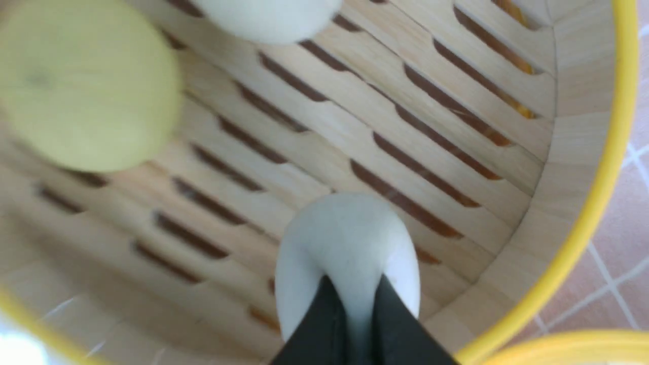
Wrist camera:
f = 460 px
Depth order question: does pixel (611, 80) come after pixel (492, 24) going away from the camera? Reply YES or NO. NO.
